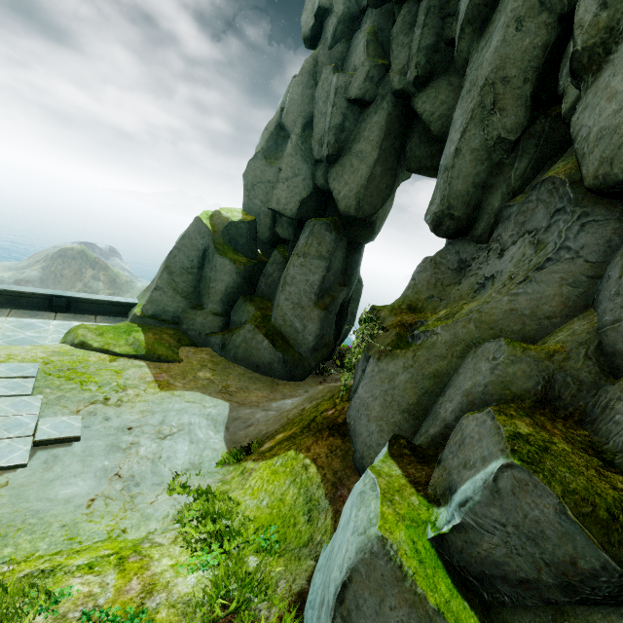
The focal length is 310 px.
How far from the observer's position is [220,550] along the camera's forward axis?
4.64 metres

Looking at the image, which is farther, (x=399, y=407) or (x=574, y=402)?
(x=399, y=407)

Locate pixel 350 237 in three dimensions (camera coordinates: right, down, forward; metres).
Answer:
(1.72, -3.24, 13.57)

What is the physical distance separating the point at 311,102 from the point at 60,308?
14.4 metres

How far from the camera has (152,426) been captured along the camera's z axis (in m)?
8.06

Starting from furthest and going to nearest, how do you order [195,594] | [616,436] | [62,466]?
[62,466], [195,594], [616,436]

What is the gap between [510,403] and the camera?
358cm

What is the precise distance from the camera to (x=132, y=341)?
1175 cm

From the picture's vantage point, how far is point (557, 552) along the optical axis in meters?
2.16

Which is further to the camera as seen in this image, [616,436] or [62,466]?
[62,466]

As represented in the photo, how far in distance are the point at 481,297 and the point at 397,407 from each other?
274 centimetres

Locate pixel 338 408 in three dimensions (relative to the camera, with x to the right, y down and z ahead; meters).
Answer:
(0.59, 2.14, 6.88)

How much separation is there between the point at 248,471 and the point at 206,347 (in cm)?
847

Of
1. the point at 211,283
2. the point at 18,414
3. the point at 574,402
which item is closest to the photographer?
the point at 574,402

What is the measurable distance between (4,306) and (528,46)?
19.3m

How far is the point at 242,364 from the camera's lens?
42.2 ft

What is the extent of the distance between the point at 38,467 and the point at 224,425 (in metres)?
3.97

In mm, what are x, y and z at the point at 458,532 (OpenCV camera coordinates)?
(1245, 1881, 2646)

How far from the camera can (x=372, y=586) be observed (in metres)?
2.57

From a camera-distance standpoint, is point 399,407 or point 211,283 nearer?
point 399,407

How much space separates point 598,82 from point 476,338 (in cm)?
422

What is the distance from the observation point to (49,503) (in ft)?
18.1

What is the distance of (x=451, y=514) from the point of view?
277cm
